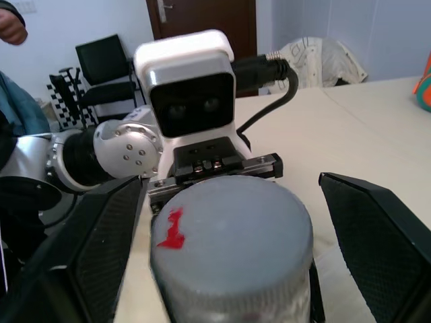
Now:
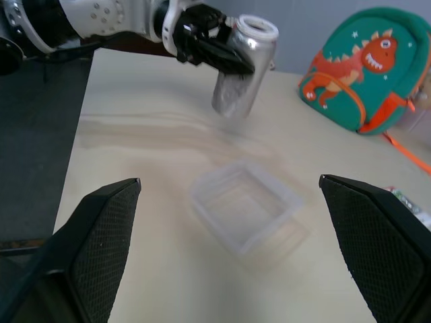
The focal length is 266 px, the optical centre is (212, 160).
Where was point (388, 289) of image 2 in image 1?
on the gripper
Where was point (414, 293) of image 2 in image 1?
on the gripper
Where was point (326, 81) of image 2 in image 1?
out of view
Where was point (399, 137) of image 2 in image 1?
out of view
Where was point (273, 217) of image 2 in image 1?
out of view
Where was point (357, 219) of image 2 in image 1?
on the gripper
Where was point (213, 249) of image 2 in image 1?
out of view
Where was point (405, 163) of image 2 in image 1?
out of view
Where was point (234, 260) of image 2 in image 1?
out of view
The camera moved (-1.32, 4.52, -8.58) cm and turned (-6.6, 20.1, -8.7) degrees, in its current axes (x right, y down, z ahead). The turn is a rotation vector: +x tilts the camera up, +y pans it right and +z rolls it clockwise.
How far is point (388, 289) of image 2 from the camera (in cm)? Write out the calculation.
In image 1: it moves with the camera, so can't triangulate
Estimated depth ~ 6.4 cm
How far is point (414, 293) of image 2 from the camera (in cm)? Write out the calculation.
In image 1: it moves with the camera, so can't triangulate
Estimated depth ~ 5.8 cm
